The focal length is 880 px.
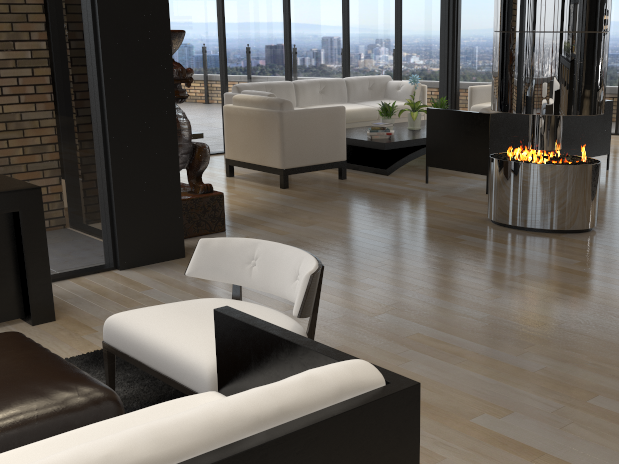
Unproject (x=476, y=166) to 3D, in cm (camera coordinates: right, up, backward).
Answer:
(157, 62, -824)

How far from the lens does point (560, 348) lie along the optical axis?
14.0ft

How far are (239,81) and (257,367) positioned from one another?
8.89m

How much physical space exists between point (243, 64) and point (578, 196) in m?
5.64

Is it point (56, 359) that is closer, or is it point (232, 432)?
point (232, 432)

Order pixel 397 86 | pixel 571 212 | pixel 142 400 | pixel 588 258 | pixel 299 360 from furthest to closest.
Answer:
pixel 397 86 → pixel 571 212 → pixel 588 258 → pixel 142 400 → pixel 299 360

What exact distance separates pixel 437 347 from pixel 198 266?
1.30 metres

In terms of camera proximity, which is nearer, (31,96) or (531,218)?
(31,96)

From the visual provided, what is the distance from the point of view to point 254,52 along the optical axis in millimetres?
11145

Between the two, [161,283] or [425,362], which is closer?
[425,362]

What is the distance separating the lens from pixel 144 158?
585cm

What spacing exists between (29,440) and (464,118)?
6283 millimetres

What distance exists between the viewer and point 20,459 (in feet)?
7.35

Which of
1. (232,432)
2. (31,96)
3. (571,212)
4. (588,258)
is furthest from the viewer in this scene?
(571,212)

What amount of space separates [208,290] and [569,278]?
225cm

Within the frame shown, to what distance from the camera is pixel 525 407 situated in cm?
362

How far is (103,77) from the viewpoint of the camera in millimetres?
5592

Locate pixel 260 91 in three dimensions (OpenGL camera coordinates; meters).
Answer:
(-0.56, 1.62, -10.39)

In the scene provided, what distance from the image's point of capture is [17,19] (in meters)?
5.32

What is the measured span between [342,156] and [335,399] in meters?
7.18

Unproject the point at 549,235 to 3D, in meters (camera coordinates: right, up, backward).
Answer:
(1.81, -0.03, -6.57)

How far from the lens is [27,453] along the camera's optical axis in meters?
2.27

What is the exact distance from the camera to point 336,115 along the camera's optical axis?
29.2 feet
